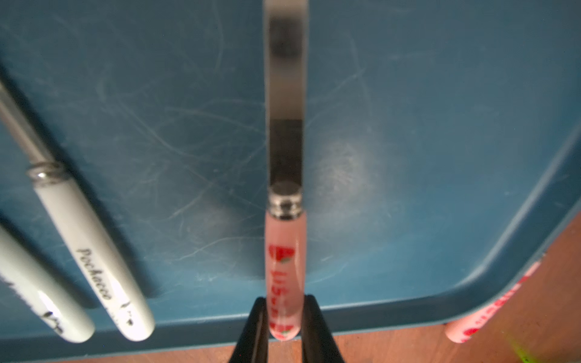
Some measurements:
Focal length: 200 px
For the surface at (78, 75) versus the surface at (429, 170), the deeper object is the surface at (429, 170).
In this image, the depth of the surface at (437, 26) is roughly 55 mm.
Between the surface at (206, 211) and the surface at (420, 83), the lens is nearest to the surface at (420, 83).
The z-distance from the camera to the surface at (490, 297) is 116 mm.
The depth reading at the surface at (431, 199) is 85 mm.
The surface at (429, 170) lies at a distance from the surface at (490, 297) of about 98 mm.
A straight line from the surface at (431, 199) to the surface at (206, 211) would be 93 mm long.
